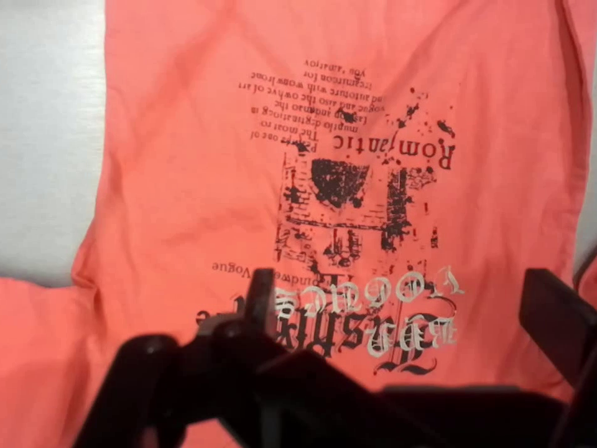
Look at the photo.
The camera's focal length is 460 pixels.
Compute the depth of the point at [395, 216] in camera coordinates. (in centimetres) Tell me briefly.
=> Maybe 36.9 cm.
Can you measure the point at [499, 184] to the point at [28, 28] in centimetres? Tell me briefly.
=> About 37.6 cm, straight-line.
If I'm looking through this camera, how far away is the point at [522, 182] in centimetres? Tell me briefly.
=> Approximately 37.0 cm.
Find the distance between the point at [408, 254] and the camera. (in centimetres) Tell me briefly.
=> Approximately 37.4 cm.
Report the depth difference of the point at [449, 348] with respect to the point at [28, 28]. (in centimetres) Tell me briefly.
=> Roughly 5.4 cm farther from the camera.
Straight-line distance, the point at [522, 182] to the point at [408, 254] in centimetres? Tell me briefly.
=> About 11.0 cm apart.
